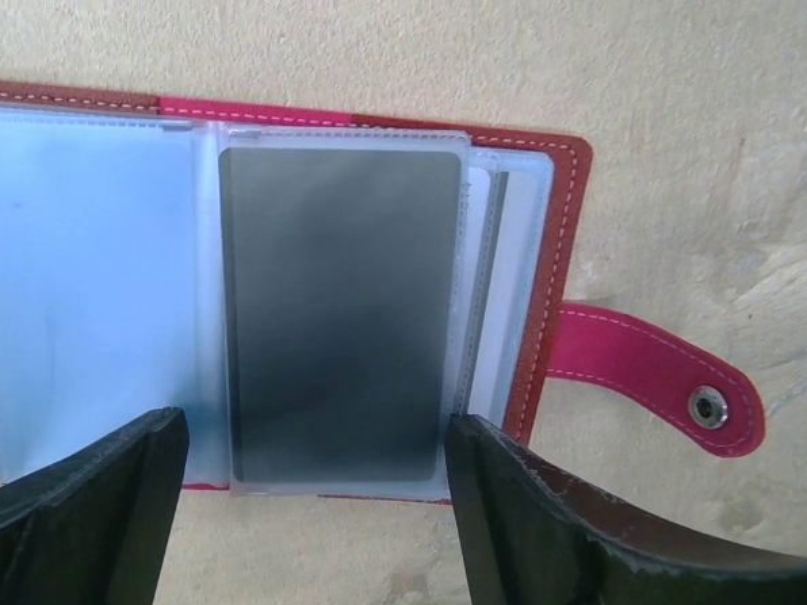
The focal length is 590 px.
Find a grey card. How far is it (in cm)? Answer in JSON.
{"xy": [339, 217], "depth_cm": 13.4}
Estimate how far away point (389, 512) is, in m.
0.175
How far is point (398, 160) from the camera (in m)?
0.130
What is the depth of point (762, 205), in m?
0.147
